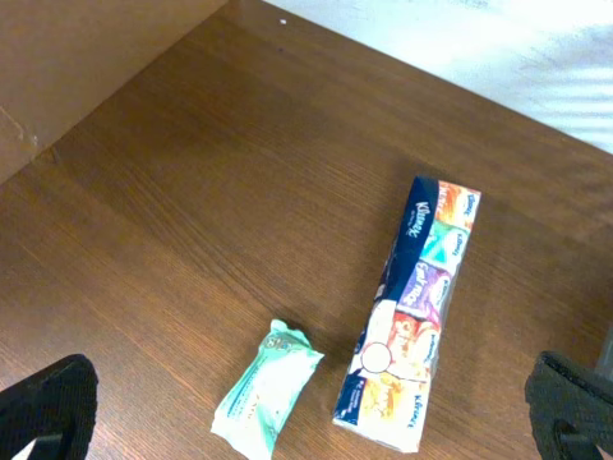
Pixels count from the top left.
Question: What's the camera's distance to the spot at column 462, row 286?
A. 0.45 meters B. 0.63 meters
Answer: A.

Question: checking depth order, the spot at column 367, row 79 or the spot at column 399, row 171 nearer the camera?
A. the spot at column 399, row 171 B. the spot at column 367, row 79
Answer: A.

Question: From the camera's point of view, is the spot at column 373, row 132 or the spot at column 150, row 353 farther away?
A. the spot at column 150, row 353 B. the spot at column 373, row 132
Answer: B.

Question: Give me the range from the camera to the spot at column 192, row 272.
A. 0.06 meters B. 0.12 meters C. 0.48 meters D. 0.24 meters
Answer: C.

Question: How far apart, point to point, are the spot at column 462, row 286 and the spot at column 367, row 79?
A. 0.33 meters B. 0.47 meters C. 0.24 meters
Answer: A.

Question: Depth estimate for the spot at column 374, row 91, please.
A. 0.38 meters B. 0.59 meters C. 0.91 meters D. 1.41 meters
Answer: B.

